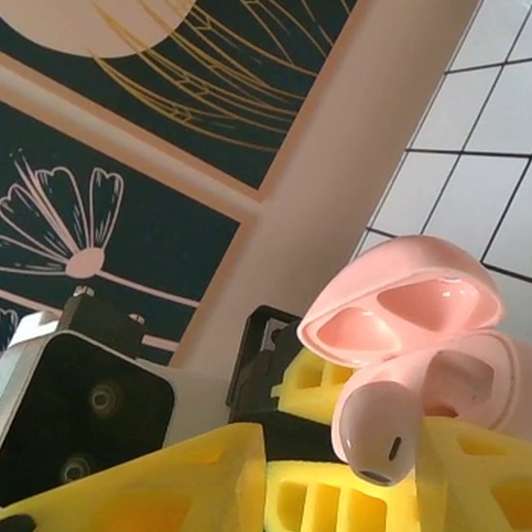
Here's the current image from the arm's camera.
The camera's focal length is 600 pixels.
> In the image, does the earbud appear up or down from the salmon-pink charging case at (408, 315)?
Down
> Seen in this image, does the gripper lie left or right of the salmon-pink charging case at (408, 315)?
Left
